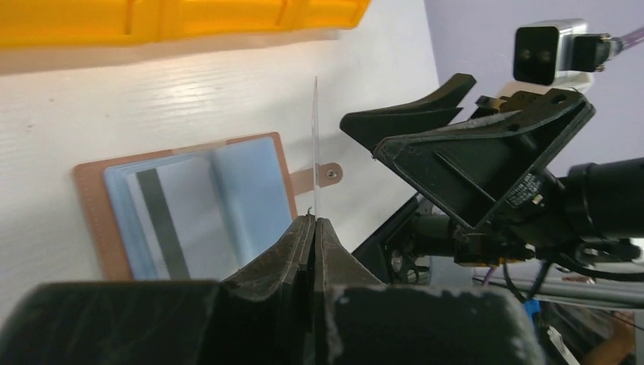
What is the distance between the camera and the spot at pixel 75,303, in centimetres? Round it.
roughly 3 cm

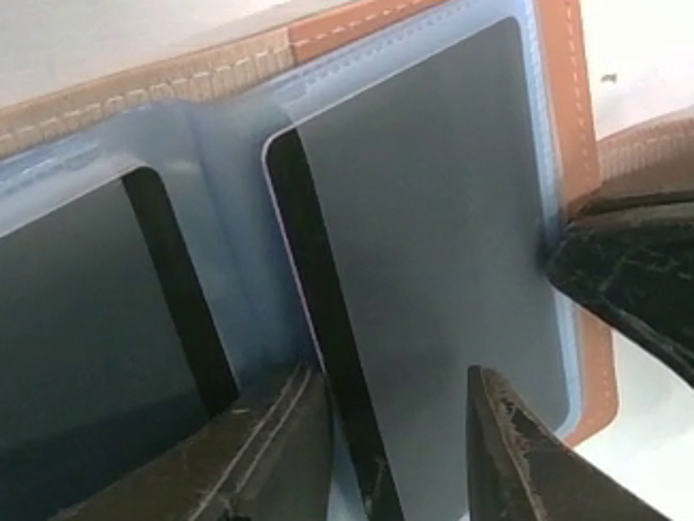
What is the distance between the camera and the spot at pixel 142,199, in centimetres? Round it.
roughly 13 cm

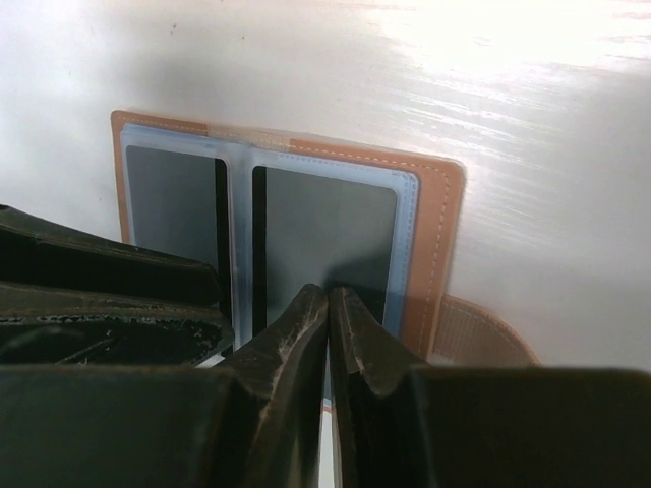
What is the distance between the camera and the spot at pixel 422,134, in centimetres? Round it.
roughly 13 cm

